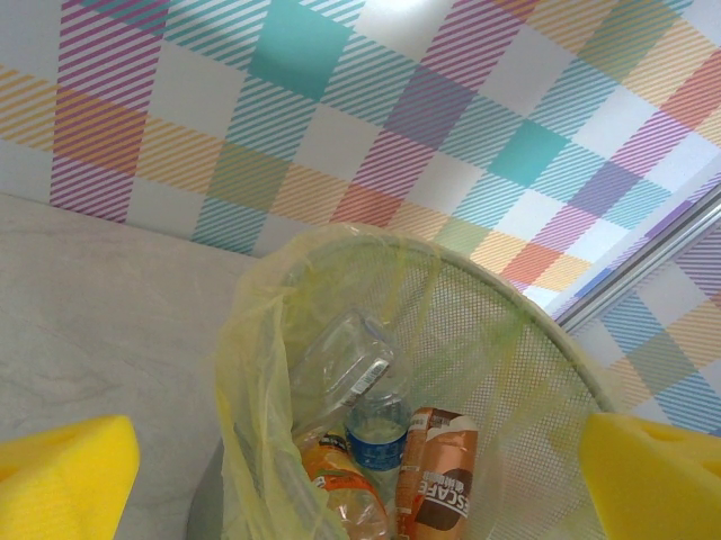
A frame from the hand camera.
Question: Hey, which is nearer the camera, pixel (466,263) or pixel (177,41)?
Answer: pixel (466,263)

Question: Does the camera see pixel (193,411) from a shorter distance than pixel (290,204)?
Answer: yes

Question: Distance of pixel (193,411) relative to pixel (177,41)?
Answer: 38.2 centimeters

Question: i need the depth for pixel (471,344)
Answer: 38.7 centimeters

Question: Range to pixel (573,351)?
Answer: 34.3 centimeters

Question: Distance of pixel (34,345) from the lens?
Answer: 43.1 centimeters

